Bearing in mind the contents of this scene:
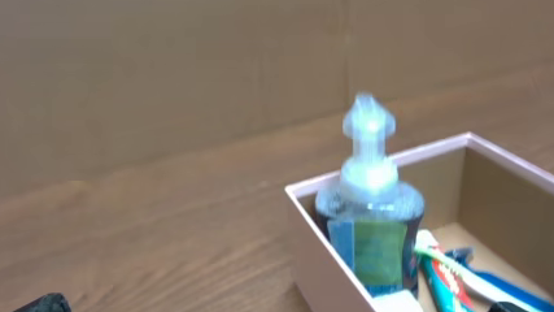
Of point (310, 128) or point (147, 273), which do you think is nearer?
point (147, 273)

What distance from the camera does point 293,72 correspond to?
0.66m

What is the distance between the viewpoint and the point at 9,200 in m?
0.58

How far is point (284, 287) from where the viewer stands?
0.39 meters

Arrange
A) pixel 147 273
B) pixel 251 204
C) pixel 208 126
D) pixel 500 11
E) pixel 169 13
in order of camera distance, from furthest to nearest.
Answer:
pixel 500 11, pixel 208 126, pixel 169 13, pixel 251 204, pixel 147 273

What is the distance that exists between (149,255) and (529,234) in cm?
36.4

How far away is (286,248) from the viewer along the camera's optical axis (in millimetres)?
434

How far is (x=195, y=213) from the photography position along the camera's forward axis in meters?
0.51

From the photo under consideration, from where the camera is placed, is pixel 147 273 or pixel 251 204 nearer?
pixel 147 273

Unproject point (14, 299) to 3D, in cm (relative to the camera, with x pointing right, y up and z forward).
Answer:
(-25.8, -14.1, 41.0)

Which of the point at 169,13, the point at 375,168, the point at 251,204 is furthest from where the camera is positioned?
the point at 169,13

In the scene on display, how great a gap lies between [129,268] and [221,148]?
10.16 inches

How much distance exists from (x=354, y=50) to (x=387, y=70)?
7.9 cm

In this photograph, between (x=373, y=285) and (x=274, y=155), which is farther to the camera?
(x=274, y=155)

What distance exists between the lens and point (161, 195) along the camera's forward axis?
0.55 m

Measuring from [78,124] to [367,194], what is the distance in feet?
1.45

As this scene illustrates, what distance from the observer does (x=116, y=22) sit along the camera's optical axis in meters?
0.54

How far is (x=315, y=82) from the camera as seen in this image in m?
0.69

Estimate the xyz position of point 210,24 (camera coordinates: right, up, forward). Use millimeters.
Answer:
(-91, 181, 587)

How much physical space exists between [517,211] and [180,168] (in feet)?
1.41

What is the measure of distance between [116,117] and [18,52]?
0.455ft

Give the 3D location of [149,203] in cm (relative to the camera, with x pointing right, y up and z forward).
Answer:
(-16.1, -6.0, 53.6)

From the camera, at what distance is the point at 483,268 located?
38.0 centimetres
